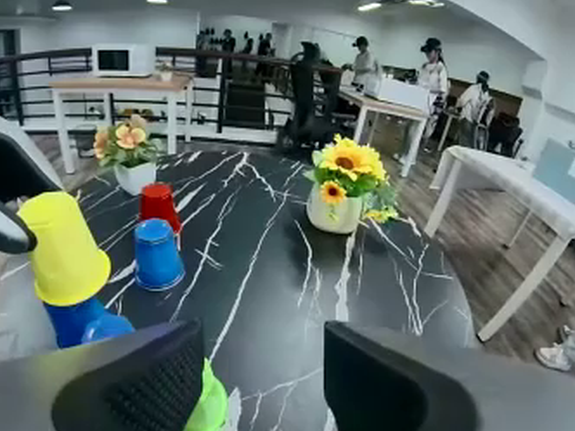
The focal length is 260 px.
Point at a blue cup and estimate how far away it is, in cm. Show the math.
Pixel: (155, 239)
Endpoints: (136, 255), (178, 253)
Apparent span = √((178 - 136)² + (255 - 253)²) = 42 px
Real span ≈ 5.5 cm
Depth = focal length × real span / apparent span = 260 × 5.5 / 42 = 34.0 cm
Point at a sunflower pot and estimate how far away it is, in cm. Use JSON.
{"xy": [331, 217], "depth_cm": 43.8}
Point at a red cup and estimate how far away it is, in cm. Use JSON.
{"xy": [158, 205], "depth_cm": 40.0}
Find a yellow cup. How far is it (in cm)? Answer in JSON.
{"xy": [70, 263], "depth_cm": 17.8}
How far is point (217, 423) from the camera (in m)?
0.202
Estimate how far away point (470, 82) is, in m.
3.978
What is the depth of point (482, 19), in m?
2.482
